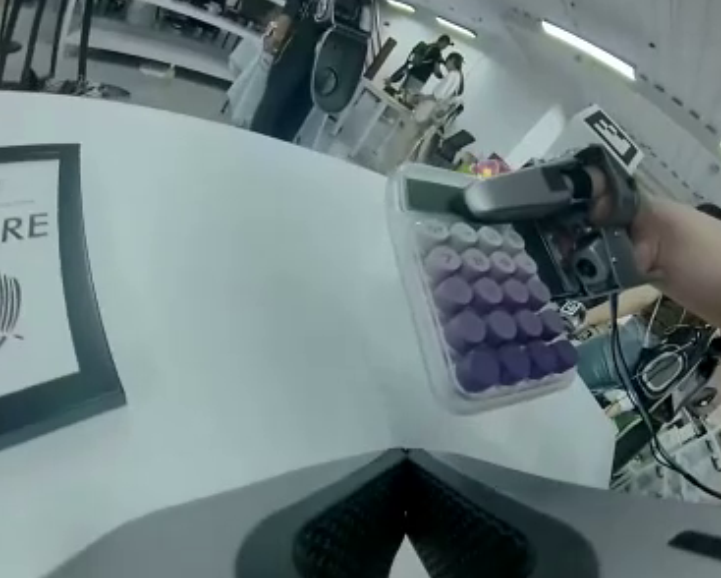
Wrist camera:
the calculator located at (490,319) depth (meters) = 0.122
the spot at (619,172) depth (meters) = 0.161
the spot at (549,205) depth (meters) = 0.169
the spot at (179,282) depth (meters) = 0.186
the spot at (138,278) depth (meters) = 0.170
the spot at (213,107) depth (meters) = 2.310
